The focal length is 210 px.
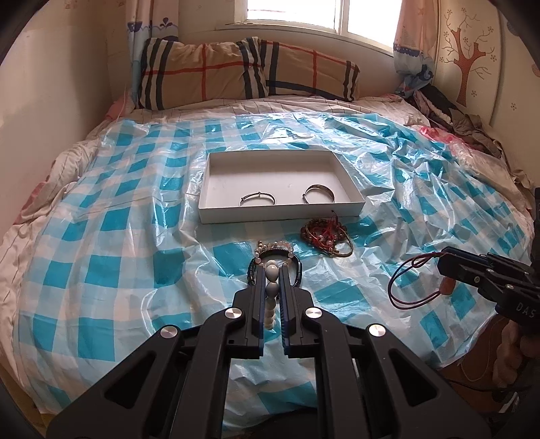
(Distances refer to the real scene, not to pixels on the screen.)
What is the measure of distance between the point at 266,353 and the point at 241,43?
118.3 cm

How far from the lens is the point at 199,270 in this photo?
253 millimetres

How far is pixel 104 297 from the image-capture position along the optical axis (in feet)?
0.666

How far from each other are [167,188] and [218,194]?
120 millimetres

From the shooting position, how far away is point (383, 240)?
0.320 m

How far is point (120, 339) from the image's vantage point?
0.169 metres

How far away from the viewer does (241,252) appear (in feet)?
0.991

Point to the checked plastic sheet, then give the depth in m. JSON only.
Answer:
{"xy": [101, 236], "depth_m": 0.274}

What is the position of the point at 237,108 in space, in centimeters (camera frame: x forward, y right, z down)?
(78.9, -13.4, -47.2)

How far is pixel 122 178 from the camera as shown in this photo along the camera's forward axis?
417mm

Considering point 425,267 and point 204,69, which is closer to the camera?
point 425,267

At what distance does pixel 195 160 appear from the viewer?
0.484 m

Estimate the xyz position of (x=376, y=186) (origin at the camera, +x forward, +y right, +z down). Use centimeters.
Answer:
(38.5, 22.2, -6.8)

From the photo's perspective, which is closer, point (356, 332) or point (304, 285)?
point (356, 332)

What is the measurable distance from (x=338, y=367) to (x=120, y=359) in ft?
0.797

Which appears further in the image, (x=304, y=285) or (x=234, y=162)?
(x=234, y=162)

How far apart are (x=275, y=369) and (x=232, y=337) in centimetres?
13.1

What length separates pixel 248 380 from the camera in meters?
0.154
